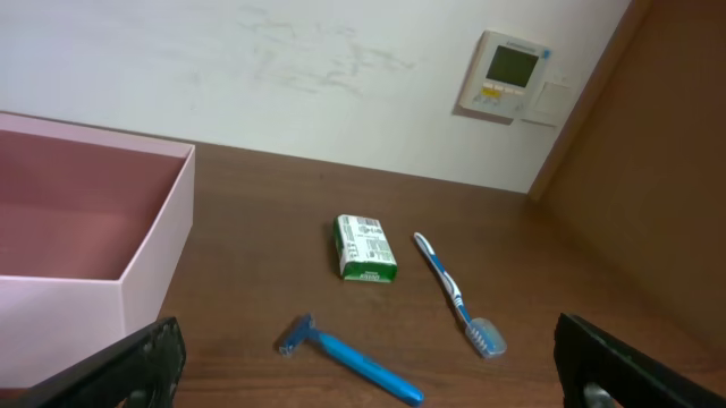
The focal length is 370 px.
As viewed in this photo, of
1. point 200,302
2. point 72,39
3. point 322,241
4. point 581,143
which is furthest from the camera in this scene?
point 581,143

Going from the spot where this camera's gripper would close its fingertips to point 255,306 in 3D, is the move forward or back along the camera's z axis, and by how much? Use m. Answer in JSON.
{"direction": "forward", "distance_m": 0.227}

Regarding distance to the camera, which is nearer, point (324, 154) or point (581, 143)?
point (324, 154)

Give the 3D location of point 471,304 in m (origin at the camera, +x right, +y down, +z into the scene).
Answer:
(0.123, 0.112, 0.403)

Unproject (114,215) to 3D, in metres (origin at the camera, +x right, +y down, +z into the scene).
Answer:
(-0.251, 0.013, 0.373)

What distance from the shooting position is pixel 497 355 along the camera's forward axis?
33.9cm

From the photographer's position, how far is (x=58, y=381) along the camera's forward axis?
0.065 metres

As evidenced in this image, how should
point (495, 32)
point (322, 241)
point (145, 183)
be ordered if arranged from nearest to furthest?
point (145, 183)
point (322, 241)
point (495, 32)

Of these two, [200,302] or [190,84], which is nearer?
[200,302]

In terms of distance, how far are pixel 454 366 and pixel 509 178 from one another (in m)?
0.518

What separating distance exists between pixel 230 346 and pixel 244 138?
15.36 inches

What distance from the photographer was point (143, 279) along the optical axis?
0.231 metres

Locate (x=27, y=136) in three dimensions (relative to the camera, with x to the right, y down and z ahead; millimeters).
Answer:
(-292, -58, 321)

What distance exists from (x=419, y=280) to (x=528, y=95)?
1.368ft

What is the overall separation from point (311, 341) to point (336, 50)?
42.6cm

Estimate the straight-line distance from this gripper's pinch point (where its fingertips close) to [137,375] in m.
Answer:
0.051

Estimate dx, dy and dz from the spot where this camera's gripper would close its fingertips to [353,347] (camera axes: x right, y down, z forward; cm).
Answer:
(-0.5, 8.8, 21.6)

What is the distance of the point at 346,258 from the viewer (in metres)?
0.373

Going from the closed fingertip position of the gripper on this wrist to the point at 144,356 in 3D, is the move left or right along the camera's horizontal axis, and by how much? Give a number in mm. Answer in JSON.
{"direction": "left", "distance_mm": 48}

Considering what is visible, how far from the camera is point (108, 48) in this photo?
0.495 metres

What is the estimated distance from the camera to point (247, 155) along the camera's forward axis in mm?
583

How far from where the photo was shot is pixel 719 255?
46.6cm

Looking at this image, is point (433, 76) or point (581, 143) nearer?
point (433, 76)

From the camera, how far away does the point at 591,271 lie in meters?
0.547

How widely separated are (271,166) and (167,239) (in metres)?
0.299

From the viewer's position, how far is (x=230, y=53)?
0.528m

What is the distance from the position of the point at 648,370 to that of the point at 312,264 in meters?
0.346
